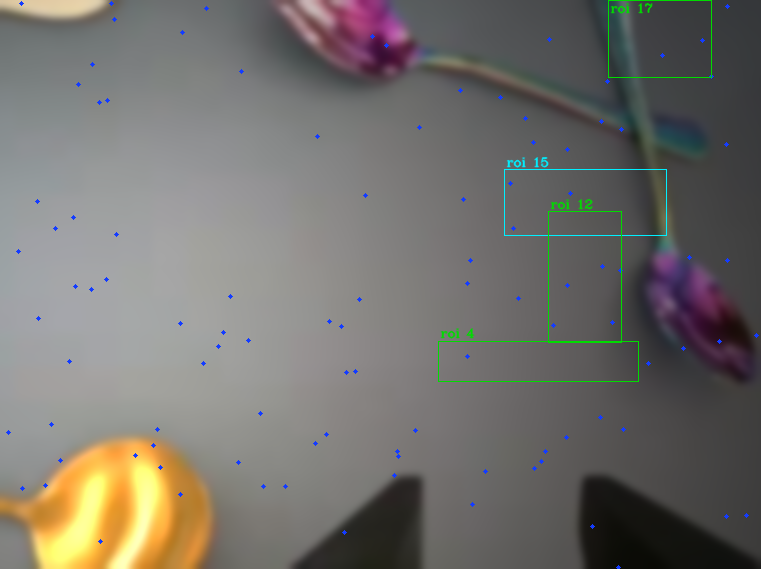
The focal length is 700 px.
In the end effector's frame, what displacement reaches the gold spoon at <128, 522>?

4 inches to the left; 2 inches down; 3 inches forward

